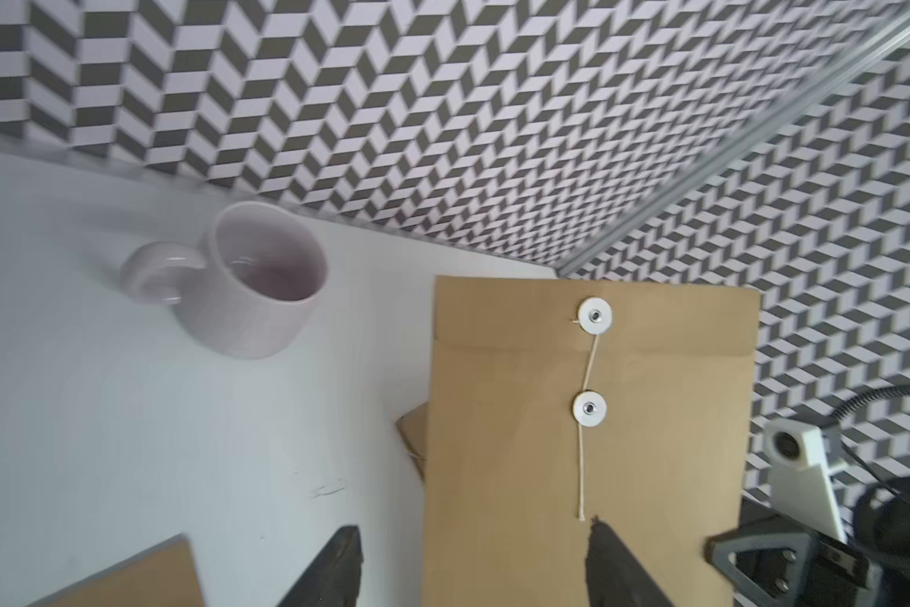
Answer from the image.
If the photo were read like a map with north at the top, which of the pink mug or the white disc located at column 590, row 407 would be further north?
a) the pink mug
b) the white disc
a) the pink mug
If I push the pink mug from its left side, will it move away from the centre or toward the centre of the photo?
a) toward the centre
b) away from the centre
a) toward the centre
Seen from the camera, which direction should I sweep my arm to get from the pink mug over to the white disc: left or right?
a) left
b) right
b) right
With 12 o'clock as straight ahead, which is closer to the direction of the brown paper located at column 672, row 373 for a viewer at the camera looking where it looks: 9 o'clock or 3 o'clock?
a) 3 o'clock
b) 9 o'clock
a) 3 o'clock
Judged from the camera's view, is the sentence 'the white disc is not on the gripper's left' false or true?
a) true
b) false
a) true
